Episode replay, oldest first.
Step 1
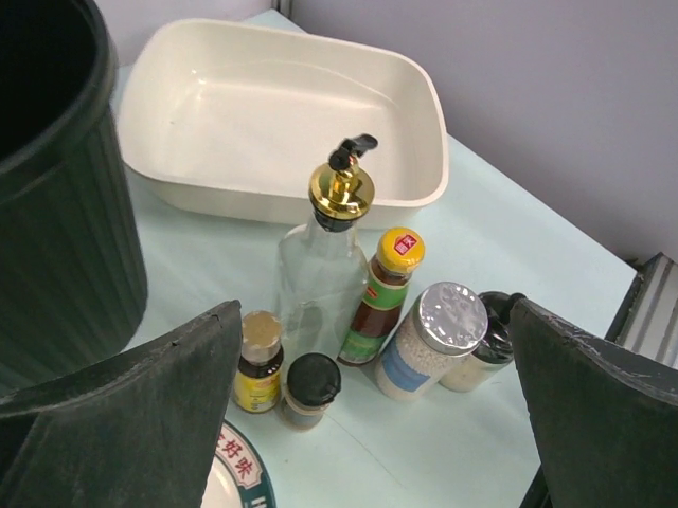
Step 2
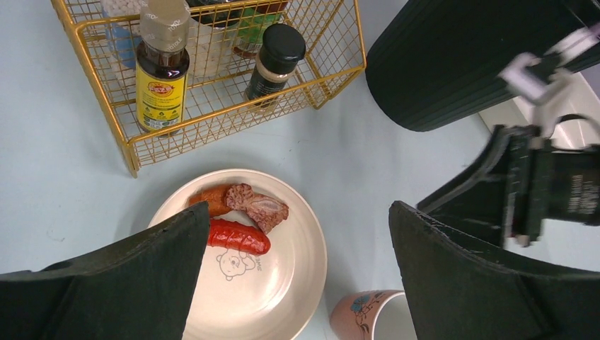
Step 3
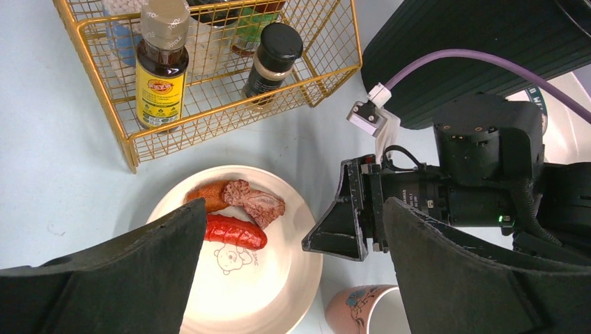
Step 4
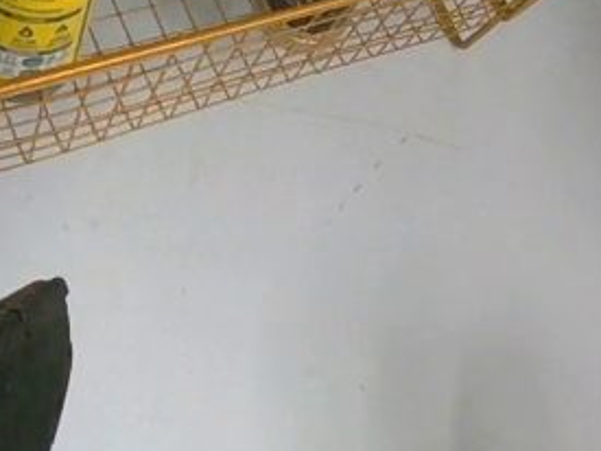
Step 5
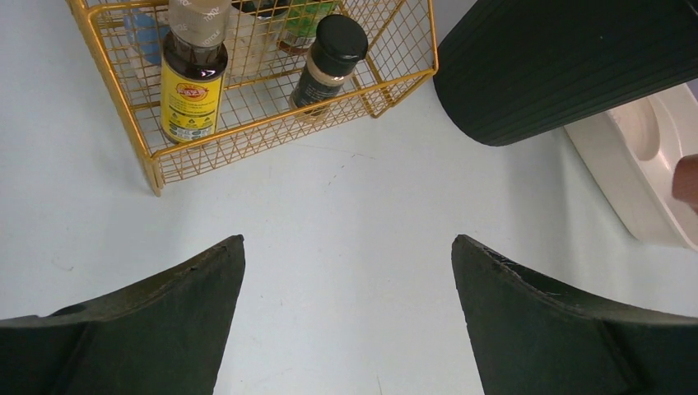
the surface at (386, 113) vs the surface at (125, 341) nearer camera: the surface at (125, 341)
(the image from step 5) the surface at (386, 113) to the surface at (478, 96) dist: 11 centimeters
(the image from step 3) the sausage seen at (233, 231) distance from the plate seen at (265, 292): 8 centimeters
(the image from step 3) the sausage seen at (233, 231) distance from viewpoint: 32 centimeters
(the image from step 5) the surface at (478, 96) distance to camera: 43 centimeters
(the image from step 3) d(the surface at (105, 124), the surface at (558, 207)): 42 centimeters
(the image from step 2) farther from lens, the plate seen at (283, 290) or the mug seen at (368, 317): the plate
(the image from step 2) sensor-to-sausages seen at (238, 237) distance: 32 centimeters
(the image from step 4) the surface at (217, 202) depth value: 39 centimeters
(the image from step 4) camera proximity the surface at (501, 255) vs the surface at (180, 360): the surface at (180, 360)
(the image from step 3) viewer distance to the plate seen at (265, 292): 34 centimeters
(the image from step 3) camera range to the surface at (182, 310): 12 centimeters
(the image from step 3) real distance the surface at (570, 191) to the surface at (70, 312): 29 centimeters
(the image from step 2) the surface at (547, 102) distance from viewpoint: 24 centimeters
